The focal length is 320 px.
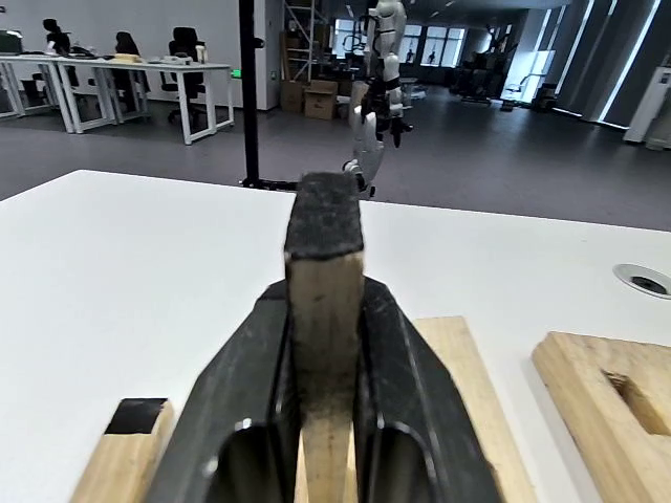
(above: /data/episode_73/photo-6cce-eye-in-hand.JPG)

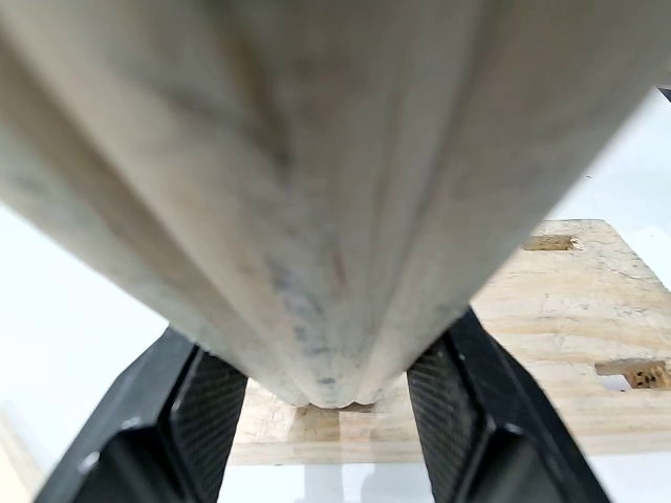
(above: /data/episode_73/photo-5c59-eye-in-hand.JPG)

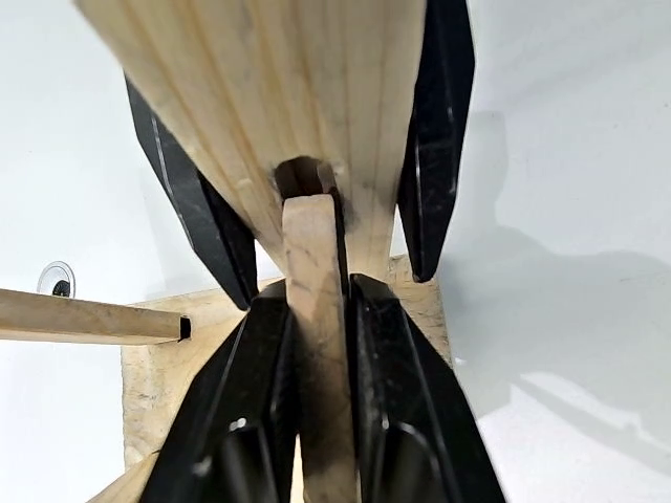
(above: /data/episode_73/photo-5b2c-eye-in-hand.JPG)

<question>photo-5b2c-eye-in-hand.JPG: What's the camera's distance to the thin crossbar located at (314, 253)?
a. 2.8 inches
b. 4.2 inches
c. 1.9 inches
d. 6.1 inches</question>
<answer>a</answer>
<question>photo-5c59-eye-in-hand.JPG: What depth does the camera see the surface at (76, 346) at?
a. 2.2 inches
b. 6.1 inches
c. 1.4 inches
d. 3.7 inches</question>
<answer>b</answer>
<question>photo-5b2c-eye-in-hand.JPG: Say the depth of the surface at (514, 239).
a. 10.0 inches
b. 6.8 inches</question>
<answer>b</answer>
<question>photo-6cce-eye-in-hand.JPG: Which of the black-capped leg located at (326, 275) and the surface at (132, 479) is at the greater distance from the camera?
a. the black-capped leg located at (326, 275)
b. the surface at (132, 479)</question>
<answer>b</answer>
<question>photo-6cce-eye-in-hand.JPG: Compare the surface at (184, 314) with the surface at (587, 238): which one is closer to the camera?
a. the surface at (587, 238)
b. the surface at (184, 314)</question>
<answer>b</answer>
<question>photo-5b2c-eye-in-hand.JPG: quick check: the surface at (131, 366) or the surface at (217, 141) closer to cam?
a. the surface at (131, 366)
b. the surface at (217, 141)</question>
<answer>b</answer>
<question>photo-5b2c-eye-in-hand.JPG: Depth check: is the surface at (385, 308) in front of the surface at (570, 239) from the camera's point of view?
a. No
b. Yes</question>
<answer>b</answer>
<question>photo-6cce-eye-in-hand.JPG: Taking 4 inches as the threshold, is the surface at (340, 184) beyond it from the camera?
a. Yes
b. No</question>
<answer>b</answer>
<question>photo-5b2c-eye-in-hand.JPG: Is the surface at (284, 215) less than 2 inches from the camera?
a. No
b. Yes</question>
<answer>a</answer>
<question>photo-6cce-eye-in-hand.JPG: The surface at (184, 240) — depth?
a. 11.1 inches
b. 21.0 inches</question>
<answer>a</answer>
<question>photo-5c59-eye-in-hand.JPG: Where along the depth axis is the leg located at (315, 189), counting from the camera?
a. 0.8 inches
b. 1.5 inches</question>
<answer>b</answer>
